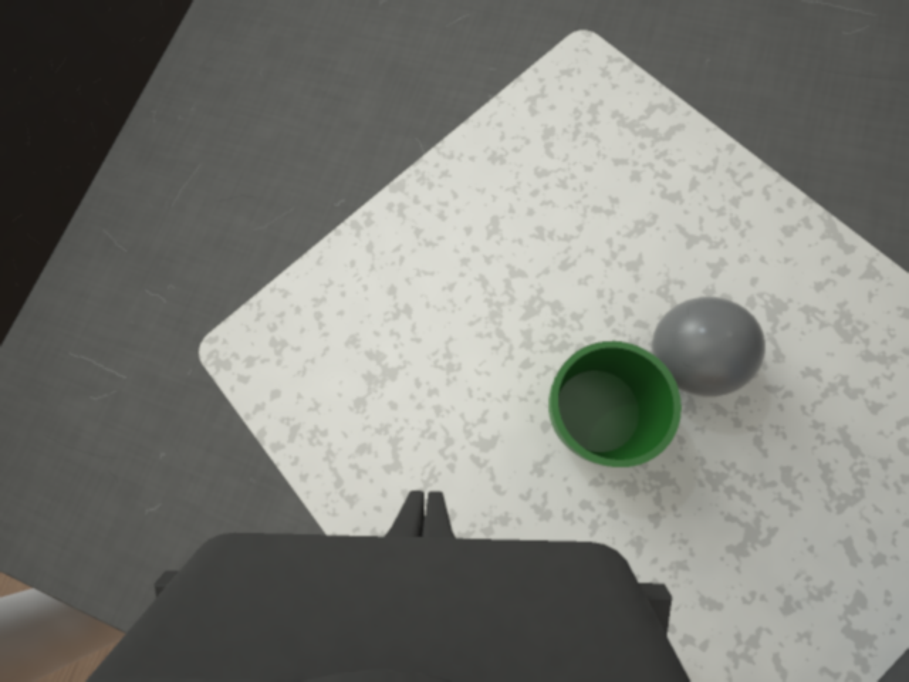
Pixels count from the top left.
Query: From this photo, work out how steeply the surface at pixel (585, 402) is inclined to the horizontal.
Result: approximately 0°
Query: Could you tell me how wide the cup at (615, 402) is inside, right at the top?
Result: approximately 4.7 cm
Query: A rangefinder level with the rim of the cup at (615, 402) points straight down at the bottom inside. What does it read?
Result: approximately 3.9 cm
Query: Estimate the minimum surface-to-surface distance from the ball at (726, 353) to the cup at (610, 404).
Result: approximately 0.6 cm
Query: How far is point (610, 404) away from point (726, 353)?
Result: approximately 5.9 cm
